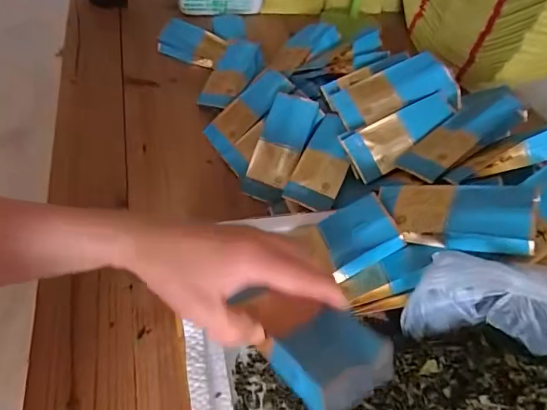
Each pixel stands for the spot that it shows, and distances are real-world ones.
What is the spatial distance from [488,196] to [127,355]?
33.1 cm

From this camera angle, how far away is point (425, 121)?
1.494 ft

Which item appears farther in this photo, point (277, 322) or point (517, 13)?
point (517, 13)

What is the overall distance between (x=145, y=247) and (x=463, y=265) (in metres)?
0.219

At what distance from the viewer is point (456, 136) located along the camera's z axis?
1.356 feet

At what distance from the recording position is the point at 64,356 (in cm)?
35.3

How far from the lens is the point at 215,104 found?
57.8 centimetres

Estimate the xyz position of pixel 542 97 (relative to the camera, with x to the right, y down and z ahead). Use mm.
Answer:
(402, -161, 628)

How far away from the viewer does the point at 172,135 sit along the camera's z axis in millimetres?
522

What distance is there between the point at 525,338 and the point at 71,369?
350 mm

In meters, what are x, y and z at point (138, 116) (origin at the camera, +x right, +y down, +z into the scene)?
(-0.169, -0.111, 0.528)

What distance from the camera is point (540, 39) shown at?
57.4 cm

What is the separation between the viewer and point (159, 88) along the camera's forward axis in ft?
1.861

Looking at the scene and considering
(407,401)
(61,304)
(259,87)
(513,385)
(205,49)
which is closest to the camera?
(513,385)

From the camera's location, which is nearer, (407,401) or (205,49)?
(407,401)

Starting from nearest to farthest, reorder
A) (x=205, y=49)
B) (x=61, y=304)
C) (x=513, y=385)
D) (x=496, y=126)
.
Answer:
(x=513, y=385) → (x=61, y=304) → (x=496, y=126) → (x=205, y=49)

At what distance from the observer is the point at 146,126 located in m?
0.522

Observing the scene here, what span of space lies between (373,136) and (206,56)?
1.104 feet

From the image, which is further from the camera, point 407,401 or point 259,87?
point 259,87

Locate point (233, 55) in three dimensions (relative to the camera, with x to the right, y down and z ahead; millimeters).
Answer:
(-60, -224, 633)

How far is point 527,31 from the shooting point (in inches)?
22.19

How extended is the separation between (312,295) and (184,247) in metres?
0.089

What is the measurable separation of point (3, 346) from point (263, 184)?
1.717 feet
